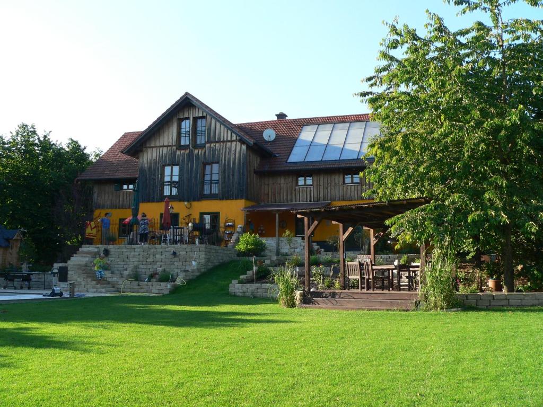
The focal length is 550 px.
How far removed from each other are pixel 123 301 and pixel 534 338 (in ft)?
37.6

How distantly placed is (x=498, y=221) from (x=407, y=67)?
16.0ft

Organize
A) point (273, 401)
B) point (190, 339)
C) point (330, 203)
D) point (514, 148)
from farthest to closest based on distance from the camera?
point (330, 203) > point (514, 148) > point (190, 339) > point (273, 401)

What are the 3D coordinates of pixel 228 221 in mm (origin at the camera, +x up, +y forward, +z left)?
(-892, 27672, 2170)

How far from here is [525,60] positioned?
13719mm

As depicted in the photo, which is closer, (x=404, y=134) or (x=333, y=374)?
(x=333, y=374)

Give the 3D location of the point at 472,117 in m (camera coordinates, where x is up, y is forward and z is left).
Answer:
(2.02, 12.94, -4.72)

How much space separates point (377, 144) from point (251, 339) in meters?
8.74

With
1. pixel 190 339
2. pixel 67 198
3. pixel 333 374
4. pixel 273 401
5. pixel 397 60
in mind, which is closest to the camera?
pixel 273 401

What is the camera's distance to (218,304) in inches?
595

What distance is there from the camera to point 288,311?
12.8 m

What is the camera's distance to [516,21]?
554 inches

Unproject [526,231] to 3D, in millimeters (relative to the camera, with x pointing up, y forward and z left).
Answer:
(-644, 12508, -5783)

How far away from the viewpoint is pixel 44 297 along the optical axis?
57.4 ft

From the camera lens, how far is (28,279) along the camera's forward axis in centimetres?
2194

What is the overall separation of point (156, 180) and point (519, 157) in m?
20.4

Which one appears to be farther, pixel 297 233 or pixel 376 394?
pixel 297 233

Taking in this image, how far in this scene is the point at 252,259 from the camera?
21.9 meters

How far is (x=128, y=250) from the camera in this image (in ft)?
77.7

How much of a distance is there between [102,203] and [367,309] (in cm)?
2267

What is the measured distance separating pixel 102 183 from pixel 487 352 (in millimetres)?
28235

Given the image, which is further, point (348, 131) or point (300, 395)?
point (348, 131)

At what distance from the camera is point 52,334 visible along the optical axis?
9273mm
